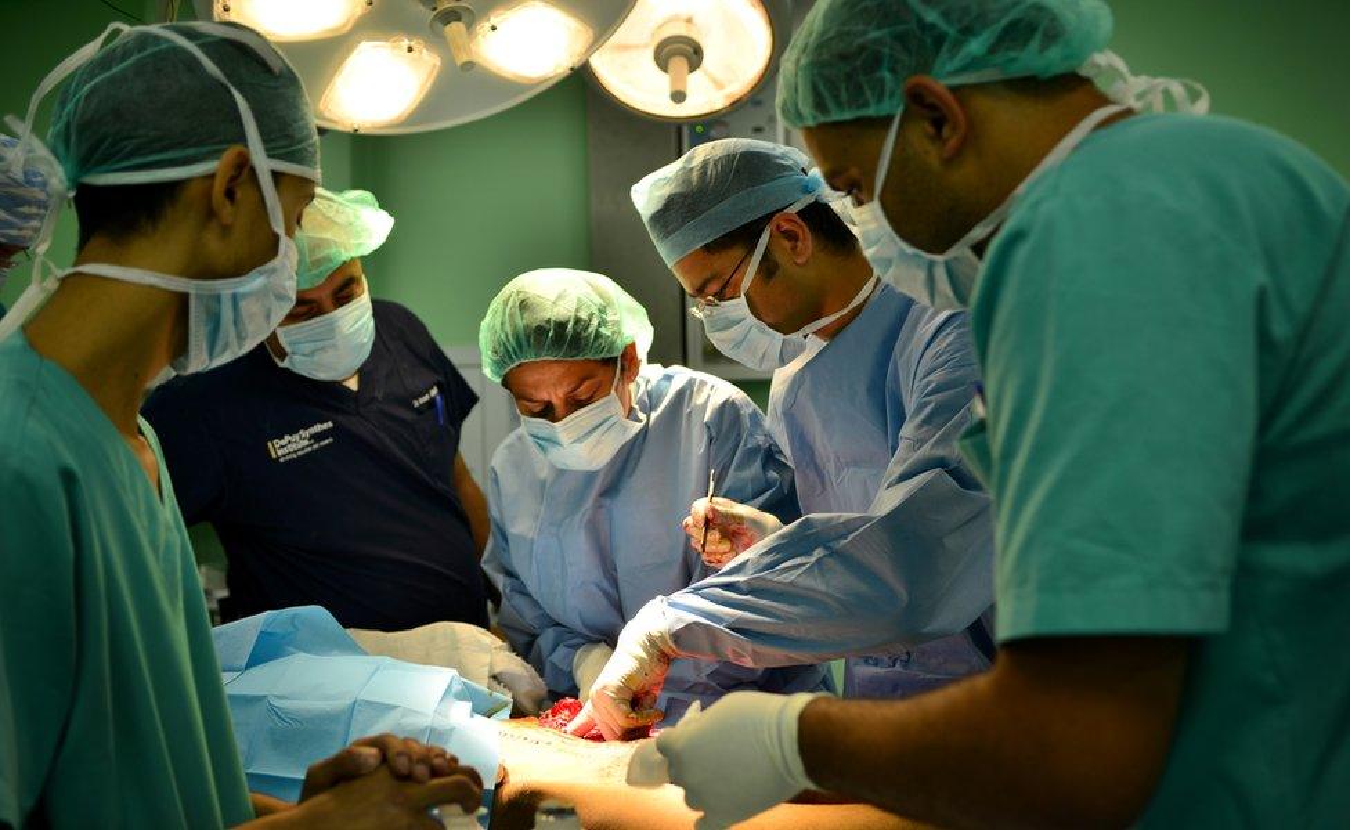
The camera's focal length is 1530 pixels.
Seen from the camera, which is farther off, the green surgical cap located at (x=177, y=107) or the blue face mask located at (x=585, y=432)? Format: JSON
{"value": "blue face mask"}
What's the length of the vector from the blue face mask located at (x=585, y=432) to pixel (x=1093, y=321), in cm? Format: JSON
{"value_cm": 113.2}
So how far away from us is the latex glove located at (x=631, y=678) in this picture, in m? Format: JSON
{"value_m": 1.796}
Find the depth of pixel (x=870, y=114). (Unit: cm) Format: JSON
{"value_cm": 124.2}
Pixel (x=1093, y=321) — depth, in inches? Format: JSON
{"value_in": 39.3}
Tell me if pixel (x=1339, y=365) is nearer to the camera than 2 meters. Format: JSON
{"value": true}
